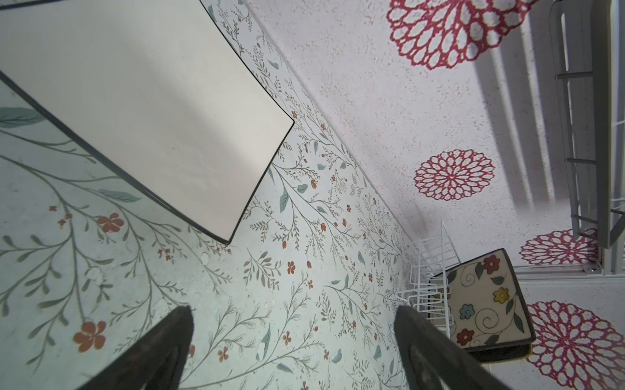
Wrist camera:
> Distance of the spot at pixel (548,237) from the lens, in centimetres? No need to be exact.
~61 centimetres
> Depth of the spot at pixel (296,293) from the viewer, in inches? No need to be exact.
~12 inches
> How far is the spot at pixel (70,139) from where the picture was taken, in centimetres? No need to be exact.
~18 centimetres
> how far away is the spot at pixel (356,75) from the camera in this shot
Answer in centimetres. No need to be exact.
~46 centimetres
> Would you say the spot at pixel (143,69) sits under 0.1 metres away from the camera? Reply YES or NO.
NO
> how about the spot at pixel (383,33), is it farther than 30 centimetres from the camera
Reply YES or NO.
YES
